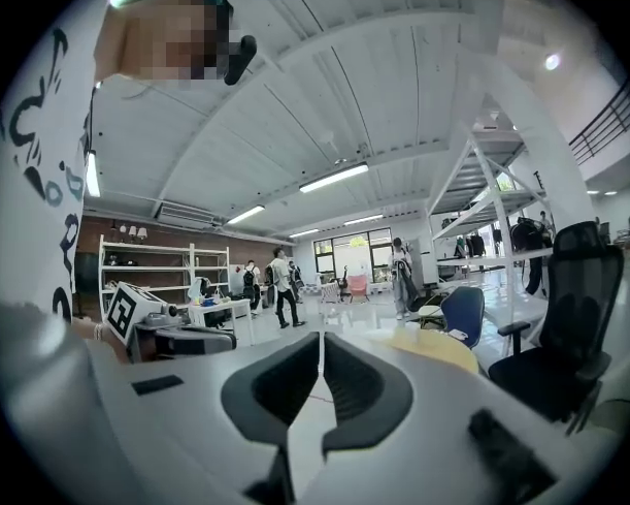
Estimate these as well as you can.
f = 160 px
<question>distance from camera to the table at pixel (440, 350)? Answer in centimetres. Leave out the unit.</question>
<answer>45.1</answer>
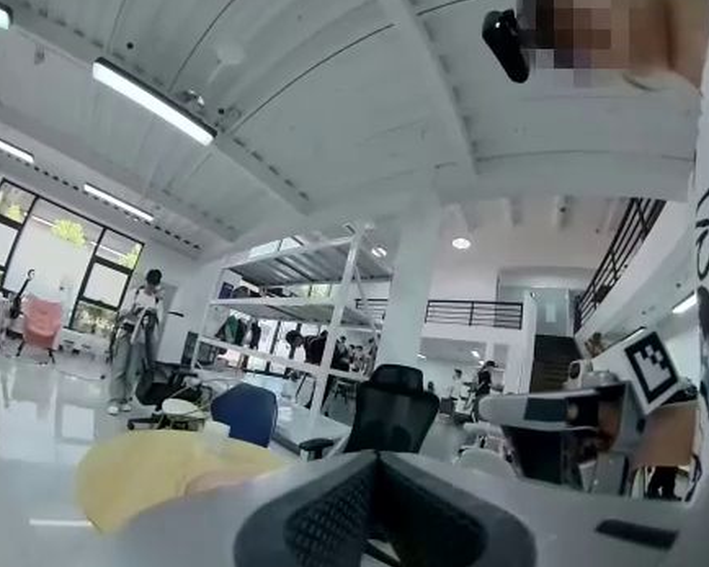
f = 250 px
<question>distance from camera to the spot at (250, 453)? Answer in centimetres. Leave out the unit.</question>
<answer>63.4</answer>
